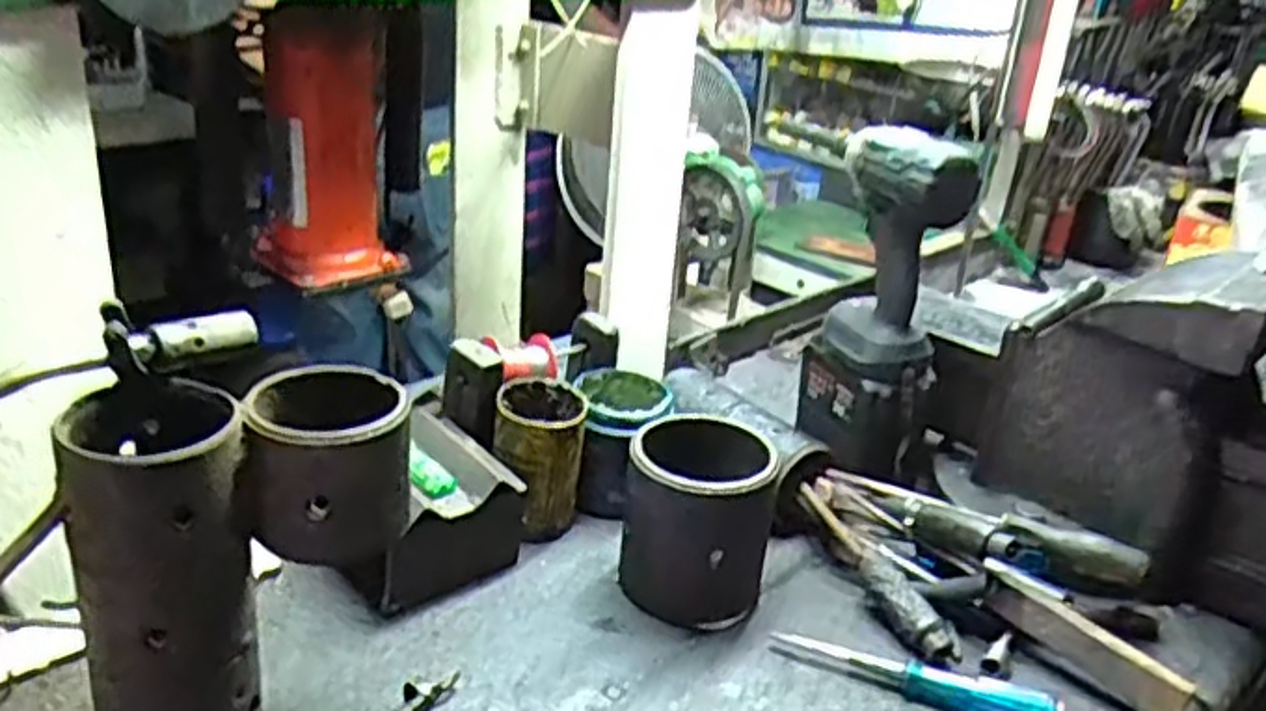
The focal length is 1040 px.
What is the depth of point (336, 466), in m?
0.543
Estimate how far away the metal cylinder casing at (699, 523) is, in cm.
80.2
